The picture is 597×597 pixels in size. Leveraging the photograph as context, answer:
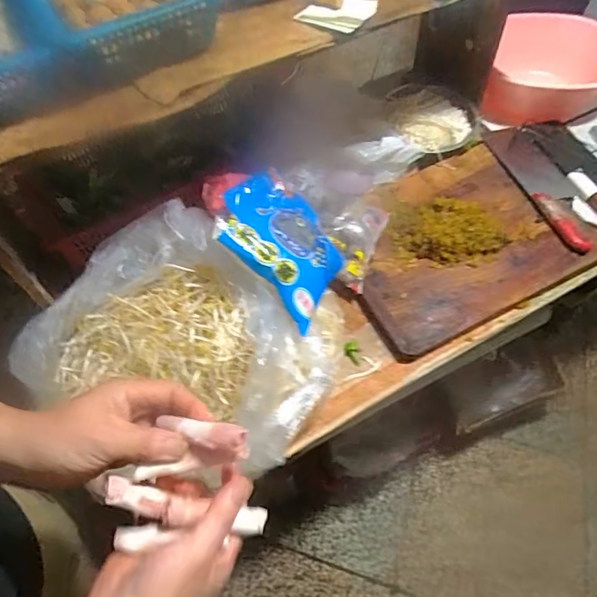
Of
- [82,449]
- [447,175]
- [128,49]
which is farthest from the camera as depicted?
[447,175]

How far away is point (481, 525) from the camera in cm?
130.7

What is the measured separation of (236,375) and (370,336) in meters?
0.22

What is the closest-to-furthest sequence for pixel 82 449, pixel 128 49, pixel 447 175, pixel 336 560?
pixel 82 449, pixel 128 49, pixel 447 175, pixel 336 560

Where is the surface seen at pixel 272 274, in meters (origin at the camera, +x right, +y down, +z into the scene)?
(-0.034, -0.031, 0.637)

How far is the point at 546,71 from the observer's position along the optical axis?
1001 millimetres

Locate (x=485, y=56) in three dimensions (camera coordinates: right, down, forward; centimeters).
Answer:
(36.0, -46.8, 93.7)

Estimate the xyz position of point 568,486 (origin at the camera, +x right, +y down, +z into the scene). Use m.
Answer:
(0.750, 0.522, 1.346)

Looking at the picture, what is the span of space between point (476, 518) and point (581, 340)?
652 millimetres

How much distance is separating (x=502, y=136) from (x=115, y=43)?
0.72 meters

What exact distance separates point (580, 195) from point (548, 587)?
0.99 m

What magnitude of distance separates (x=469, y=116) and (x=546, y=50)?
269mm

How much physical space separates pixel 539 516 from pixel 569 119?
3.306ft

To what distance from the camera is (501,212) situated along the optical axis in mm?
856

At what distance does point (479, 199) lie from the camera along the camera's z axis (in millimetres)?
869

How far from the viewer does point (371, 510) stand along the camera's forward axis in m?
1.30

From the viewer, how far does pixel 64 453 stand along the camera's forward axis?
1.207 ft

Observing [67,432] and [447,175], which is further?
[447,175]

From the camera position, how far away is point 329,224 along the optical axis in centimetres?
76.5

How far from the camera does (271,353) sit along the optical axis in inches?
23.61

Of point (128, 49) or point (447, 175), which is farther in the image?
point (447, 175)

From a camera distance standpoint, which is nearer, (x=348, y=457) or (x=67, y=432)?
(x=67, y=432)

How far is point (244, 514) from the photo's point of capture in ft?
1.36
